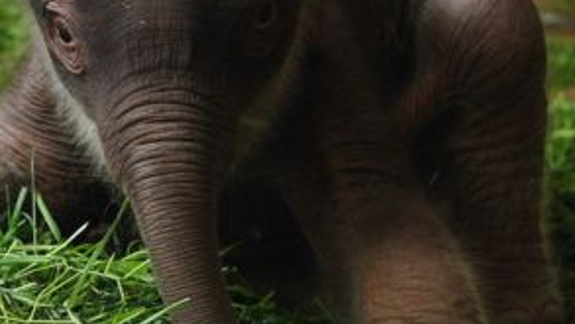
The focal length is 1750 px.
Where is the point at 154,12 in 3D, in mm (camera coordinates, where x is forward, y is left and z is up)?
(3924, 301, 337)

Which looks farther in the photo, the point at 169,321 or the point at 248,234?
the point at 248,234

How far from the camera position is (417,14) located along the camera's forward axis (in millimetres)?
5298

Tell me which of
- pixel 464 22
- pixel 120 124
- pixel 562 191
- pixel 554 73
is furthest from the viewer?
pixel 554 73

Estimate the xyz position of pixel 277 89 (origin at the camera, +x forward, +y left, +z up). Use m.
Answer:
(4.42, 0.02, 0.18)

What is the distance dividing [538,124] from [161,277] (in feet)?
5.29

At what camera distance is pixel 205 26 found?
13.0 feet

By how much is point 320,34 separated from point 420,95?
51 cm

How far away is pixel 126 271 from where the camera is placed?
4332 mm

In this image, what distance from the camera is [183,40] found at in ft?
12.9

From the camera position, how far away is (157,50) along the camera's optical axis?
394cm

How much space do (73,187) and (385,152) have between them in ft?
3.03

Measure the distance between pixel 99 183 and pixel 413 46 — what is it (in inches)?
40.9

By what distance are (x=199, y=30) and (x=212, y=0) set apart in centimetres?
8

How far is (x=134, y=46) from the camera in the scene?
13.0 ft

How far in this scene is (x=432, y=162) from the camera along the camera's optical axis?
523 centimetres

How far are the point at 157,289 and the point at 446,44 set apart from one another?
4.43ft

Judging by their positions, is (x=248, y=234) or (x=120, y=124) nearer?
(x=120, y=124)

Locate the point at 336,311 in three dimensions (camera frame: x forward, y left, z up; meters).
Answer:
(4.69, -0.13, -0.40)

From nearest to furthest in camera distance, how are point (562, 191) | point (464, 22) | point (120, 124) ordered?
point (120, 124) < point (464, 22) < point (562, 191)

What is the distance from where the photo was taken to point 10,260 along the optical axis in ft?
14.1

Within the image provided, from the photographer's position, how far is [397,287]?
445cm

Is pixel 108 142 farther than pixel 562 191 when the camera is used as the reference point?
No
